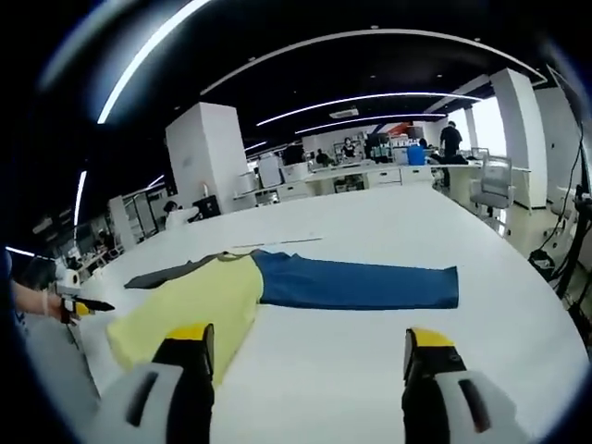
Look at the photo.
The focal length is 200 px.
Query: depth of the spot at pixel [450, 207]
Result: Approx. 1.6 ft
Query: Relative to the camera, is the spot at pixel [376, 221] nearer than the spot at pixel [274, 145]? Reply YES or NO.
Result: YES
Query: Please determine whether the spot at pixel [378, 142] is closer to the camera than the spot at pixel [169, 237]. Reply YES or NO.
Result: NO
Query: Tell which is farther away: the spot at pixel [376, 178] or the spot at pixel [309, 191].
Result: The spot at pixel [309, 191]
